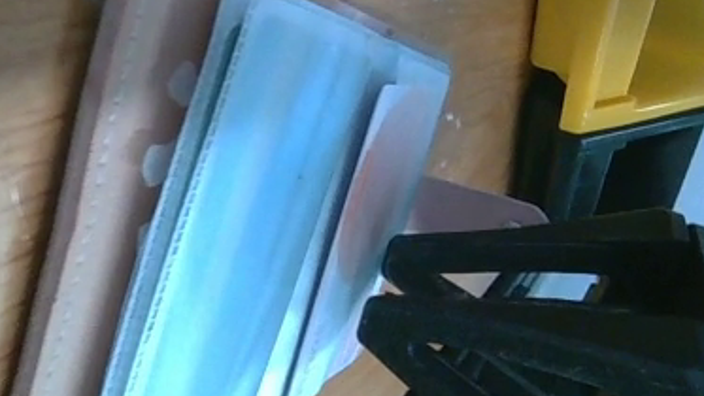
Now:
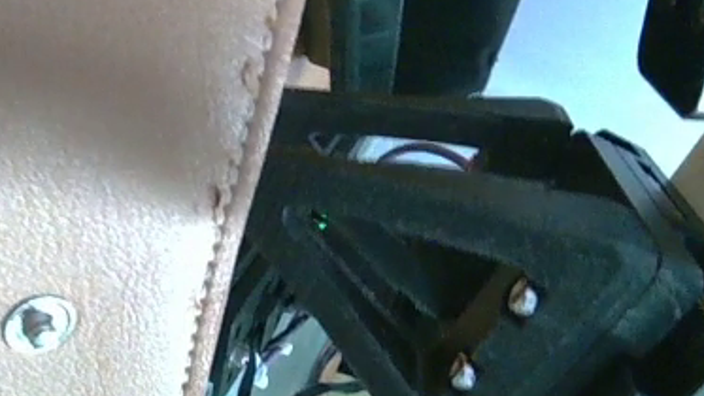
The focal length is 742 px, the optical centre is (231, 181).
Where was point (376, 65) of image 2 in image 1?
[581, 205]
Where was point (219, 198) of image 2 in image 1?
moved
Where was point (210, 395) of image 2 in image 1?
out of view
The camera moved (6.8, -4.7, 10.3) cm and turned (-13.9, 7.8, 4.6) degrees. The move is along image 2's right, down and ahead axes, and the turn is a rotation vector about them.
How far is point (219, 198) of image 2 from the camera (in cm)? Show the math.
Match in image 1: it moved, so can't triangulate
Depth: about 9.8 cm
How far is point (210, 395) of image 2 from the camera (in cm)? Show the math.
Match in image 1: out of view, so can't triangulate
Depth: about 37.6 cm
